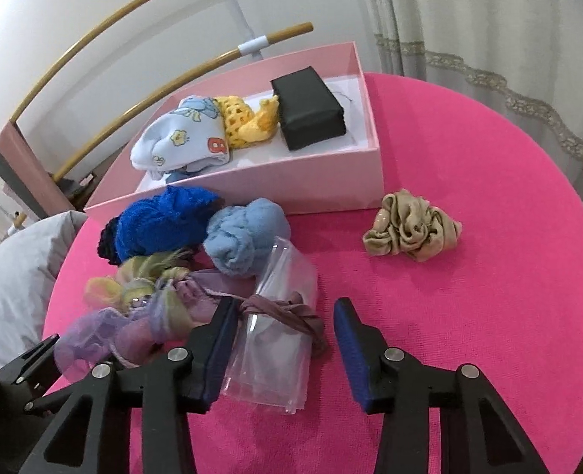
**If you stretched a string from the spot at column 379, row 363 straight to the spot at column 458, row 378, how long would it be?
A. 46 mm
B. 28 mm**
B.

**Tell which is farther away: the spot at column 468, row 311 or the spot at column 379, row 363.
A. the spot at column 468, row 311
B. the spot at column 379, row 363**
A.

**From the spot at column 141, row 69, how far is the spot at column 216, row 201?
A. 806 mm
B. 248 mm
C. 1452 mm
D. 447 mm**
C.

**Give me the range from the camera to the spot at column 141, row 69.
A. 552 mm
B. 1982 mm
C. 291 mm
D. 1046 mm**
D.

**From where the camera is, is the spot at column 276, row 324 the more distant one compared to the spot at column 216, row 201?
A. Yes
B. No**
B.

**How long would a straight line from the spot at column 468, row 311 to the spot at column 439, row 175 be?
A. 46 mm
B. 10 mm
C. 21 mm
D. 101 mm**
D.

